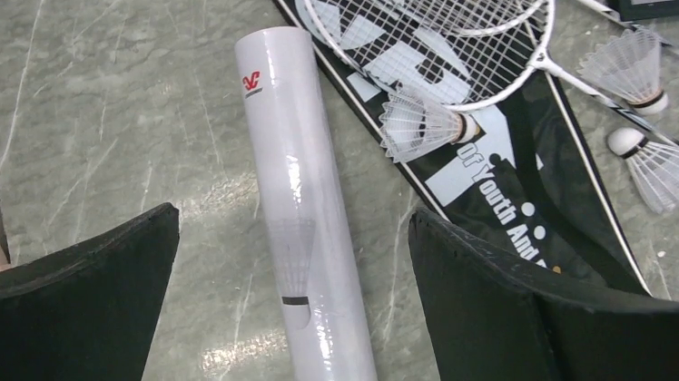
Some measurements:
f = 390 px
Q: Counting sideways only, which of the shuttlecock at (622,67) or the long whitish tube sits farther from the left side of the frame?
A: the shuttlecock
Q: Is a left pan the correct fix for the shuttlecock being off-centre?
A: no
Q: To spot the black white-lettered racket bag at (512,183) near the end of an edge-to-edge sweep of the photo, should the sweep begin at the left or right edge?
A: left
